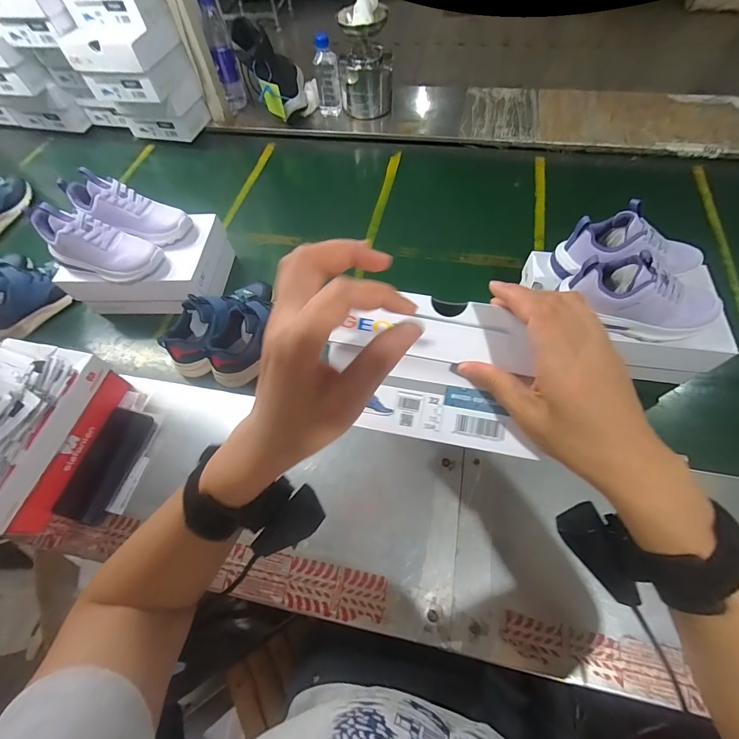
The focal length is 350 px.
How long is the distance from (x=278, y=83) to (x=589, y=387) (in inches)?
40.43

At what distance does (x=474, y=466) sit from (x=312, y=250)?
1.338 ft

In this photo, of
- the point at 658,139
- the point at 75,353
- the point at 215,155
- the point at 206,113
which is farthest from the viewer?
the point at 215,155

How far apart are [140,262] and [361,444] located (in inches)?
18.58

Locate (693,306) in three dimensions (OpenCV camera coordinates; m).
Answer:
(0.428, -0.084, 0.465)

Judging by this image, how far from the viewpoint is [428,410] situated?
0.932ft

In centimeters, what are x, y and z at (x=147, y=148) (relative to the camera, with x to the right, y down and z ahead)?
(-62.8, -62.6, 99.6)

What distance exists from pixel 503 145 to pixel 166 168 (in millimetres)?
929

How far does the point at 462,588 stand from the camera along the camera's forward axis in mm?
433

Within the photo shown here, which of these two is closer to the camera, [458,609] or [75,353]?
[458,609]

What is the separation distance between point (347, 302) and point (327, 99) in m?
1.017

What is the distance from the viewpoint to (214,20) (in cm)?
86.6

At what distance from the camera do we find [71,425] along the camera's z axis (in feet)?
1.632

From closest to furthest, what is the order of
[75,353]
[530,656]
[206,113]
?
1. [530,656]
2. [75,353]
3. [206,113]

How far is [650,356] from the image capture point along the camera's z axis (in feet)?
1.950

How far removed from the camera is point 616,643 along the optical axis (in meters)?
0.401

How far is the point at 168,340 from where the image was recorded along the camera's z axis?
553 millimetres

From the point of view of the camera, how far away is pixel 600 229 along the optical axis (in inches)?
20.37

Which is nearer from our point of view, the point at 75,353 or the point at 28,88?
the point at 75,353

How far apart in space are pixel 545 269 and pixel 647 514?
1.470ft

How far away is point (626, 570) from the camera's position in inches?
9.92

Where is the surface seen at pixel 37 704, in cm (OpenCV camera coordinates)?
(-18.3, 18.5, 19.4)

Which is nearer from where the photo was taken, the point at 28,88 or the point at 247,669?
the point at 247,669
